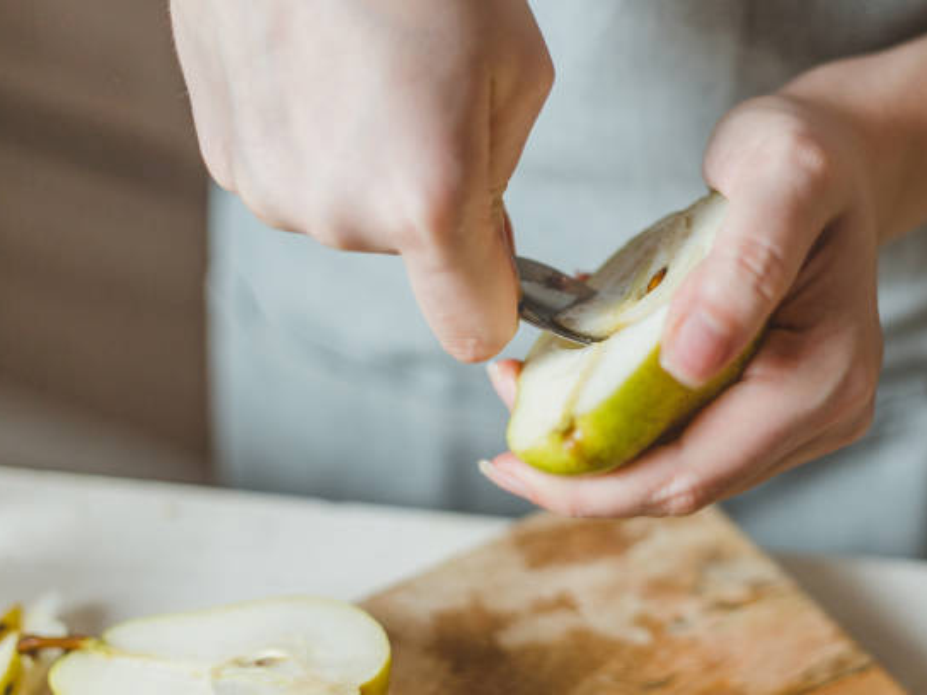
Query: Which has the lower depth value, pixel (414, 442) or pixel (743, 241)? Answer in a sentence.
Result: Pixel (743, 241) is nearer.
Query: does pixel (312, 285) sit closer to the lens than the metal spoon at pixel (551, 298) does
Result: no
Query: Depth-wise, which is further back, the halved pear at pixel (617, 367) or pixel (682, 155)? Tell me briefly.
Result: Farther: pixel (682, 155)
